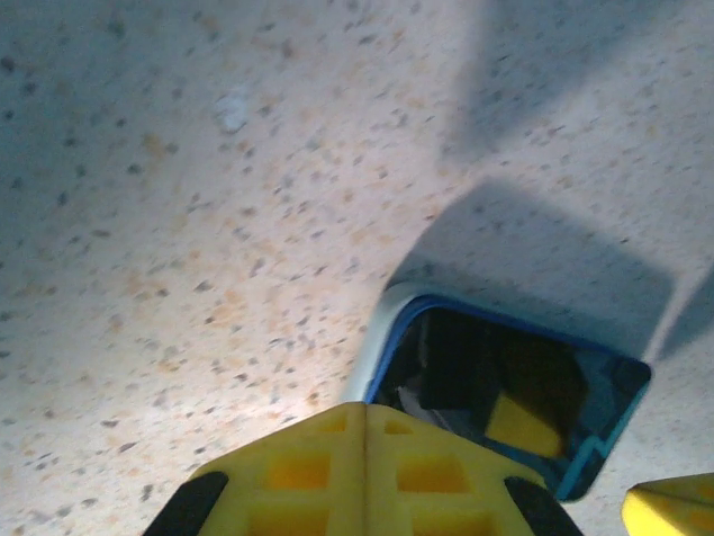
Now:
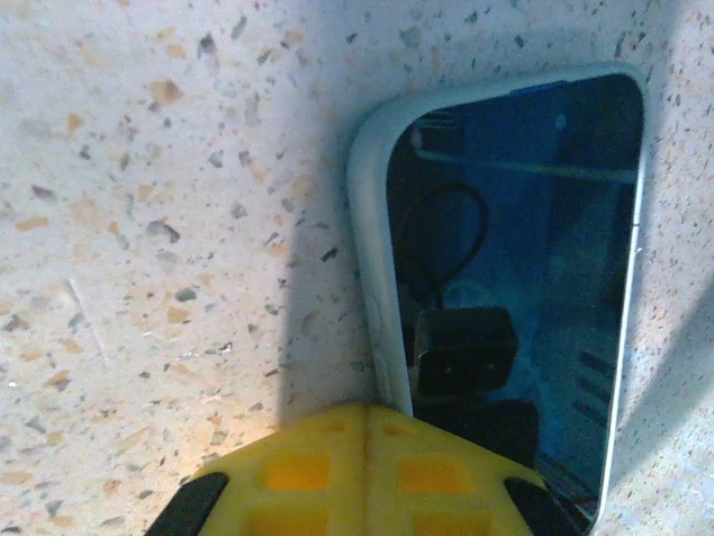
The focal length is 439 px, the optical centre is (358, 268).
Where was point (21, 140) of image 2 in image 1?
[585, 164]
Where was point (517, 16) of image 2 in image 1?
[698, 172]
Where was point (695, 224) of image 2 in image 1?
out of view
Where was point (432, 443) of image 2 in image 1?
on the gripper
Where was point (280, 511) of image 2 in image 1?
on the gripper
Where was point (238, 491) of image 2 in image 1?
on the gripper
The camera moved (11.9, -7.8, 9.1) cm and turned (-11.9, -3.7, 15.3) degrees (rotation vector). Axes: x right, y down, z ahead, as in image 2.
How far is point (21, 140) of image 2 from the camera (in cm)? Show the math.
Match in image 1: (585, 164)
Lens distortion: small
Corrected for the turn = (585, 164) rotated by (11.9, 3.7, -15.3) degrees = (592, -14)
Disparity in x = 592 − 21 = 571 px
Pixels from centre = 592 − 358 = 234 px
Depth = (focal length × move right − pixels from centre × move ahead) / disparity = (439 × 11.9 − 234 × 9.1) / 571 = (5224.1 − 2129.4) / 571 = 3094.7 / 571 = 5.4 cm
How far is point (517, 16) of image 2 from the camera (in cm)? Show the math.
Match in image 1: (698, 172)
Lens distortion: small
Corrected for the turn = (698, 172) rotated by (11.9, 3.7, -15.3) degrees = (725, -45)
Disparity in x = 725 − 517 = 208 px
Pixels from centre = 725 − 358 = 367 px
Depth = (focal length × move right − pixels from centre × move ahead) / disparity = (439 × 11.9 − 367 × 9.1) / 208 = (5224.1 − 3339.7) / 208 = 1884.4 / 208 = 9.1 cm
